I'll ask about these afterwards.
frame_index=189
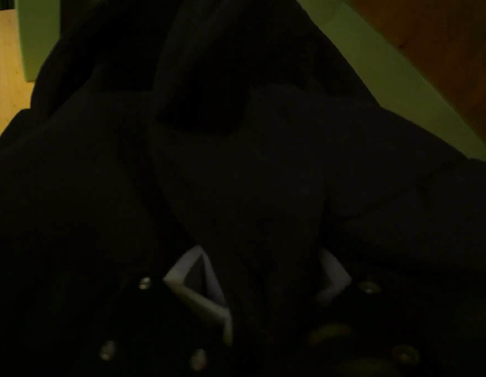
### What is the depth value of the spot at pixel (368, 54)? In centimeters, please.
25.5 cm.

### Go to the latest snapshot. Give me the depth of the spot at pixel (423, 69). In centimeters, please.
22.7 cm.

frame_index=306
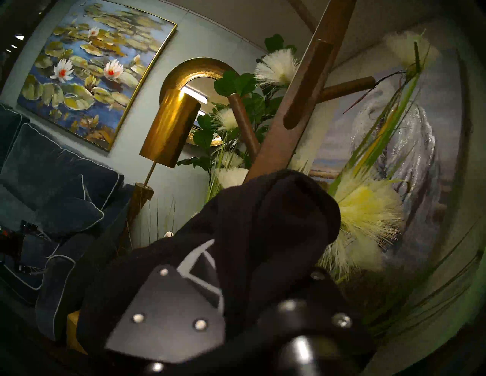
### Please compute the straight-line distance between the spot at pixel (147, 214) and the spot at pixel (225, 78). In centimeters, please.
125.7 cm.

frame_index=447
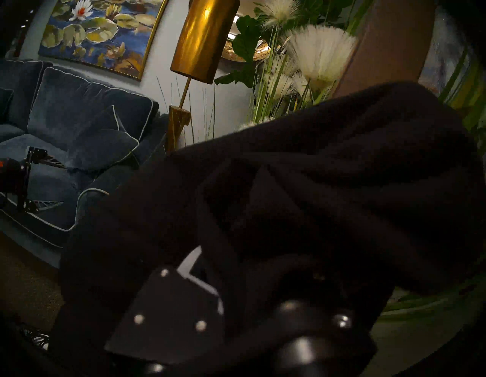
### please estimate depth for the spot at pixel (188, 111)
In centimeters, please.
91.7 cm.

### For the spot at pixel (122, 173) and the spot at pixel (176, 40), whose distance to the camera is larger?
The spot at pixel (176, 40).

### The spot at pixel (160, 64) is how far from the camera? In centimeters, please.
122.5 cm.

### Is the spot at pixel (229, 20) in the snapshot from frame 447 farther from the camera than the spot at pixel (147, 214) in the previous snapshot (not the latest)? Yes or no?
No.

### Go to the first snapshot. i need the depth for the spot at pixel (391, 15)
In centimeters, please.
22.9 cm.

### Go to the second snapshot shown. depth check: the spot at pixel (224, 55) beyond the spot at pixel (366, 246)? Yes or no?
Yes.

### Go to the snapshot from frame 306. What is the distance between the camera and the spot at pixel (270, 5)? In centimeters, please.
110.7 cm.

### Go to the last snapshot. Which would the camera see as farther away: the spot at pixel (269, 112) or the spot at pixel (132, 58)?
The spot at pixel (132, 58).

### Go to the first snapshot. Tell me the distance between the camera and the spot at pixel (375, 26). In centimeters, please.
24.4 cm.

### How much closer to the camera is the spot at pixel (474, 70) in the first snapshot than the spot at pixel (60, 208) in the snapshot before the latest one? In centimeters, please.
64.7 cm.

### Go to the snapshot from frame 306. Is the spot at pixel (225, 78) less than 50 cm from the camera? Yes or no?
No.

